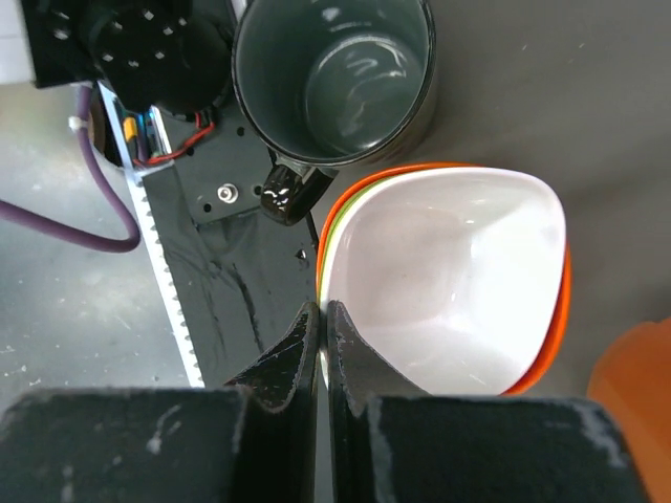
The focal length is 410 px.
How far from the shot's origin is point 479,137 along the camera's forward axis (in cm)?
24.1

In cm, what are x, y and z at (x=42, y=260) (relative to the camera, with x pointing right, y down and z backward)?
(-24.0, 0.4, -33.3)

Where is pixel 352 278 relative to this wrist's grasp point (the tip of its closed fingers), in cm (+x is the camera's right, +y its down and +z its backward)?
(1.0, -1.2, -0.4)

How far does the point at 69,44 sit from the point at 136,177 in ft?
0.497

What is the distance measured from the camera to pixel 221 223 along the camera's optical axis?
0.288 m

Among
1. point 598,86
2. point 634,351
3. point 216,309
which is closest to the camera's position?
point 634,351

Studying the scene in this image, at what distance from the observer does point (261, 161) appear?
0.269 metres

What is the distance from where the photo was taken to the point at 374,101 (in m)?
0.247

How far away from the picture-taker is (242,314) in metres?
0.292

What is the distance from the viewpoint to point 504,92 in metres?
0.234

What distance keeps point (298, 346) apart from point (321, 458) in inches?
1.01

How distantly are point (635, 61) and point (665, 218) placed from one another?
8.6 cm

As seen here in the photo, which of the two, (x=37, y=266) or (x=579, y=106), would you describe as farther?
(x=37, y=266)

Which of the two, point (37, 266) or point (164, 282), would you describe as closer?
point (164, 282)

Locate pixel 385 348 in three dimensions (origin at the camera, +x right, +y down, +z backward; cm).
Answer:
(2.0, 3.7, -16.4)

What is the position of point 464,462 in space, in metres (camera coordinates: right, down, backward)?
(0.010, 0.016, -0.031)

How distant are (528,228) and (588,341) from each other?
0.124 m

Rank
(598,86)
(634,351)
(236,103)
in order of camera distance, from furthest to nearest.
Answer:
(236,103) > (598,86) > (634,351)

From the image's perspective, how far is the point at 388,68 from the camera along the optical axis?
24.1 cm

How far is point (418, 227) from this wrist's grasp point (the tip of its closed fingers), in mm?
49

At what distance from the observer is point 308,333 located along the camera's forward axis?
4.29 inches

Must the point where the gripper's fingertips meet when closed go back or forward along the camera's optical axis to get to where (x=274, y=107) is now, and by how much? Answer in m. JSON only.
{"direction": "forward", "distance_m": 0.065}

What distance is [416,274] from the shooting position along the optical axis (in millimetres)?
169

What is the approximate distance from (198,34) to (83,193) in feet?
0.567

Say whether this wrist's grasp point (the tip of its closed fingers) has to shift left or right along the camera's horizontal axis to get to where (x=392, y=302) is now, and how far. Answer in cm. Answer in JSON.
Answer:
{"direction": "right", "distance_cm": 2.7}

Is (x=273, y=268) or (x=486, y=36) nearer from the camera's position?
(x=486, y=36)

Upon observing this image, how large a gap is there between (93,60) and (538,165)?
22.9cm
